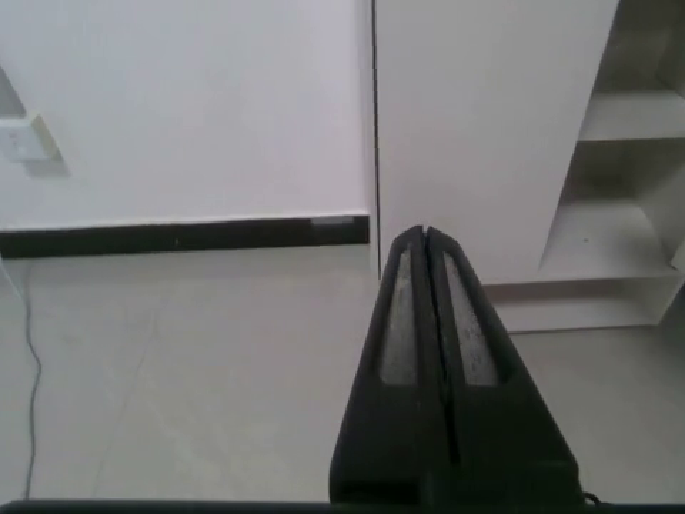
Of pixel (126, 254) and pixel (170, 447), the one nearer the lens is pixel (170, 447).
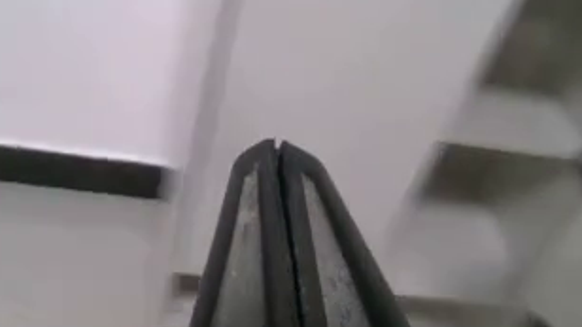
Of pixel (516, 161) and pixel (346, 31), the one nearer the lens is pixel (346, 31).
